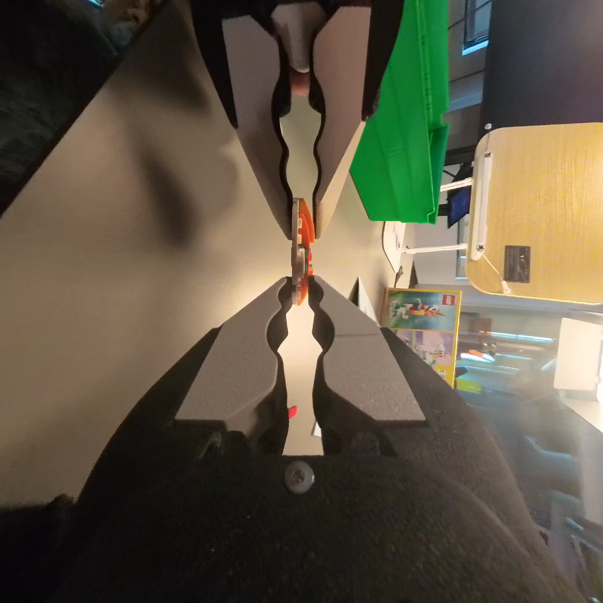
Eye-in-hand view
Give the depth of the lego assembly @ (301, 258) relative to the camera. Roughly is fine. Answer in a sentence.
From the lens, the lego assembly @ (301, 258) is about 13 cm away.
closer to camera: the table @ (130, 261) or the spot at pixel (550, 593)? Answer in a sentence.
From the camera's viewpoint, the closer of the table @ (130, 261) and the spot at pixel (550, 593) is the spot at pixel (550, 593).
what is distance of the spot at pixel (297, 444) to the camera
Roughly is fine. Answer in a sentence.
The range from the camera to the spot at pixel (297, 444) is 29 cm.
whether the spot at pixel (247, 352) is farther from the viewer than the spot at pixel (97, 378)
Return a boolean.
False
